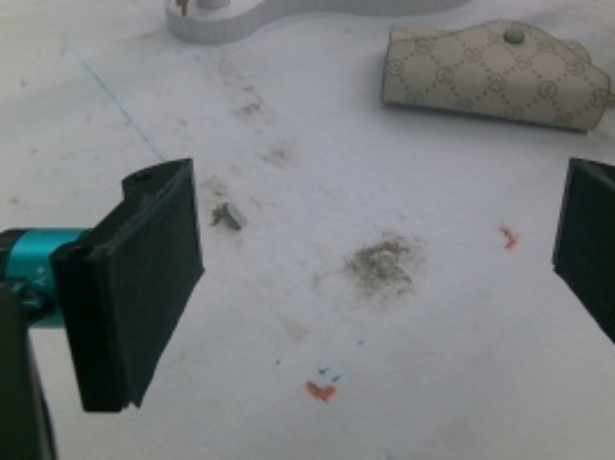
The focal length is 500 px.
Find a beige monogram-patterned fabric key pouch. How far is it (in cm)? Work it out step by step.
Position in the image: (494, 70)
Endpoints: (387, 52), (608, 84)
Size in pixels = √((608 - 387)² + (84 - 52)²) = 223 px
Physical size ≈ 10.6 cm
Distance from the camera = focal length × physical size / size in pixels = 500 × 10.6 / 223 = 23.8 cm
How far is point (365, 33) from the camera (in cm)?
31.5
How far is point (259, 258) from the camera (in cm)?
19.3
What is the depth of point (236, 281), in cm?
18.6
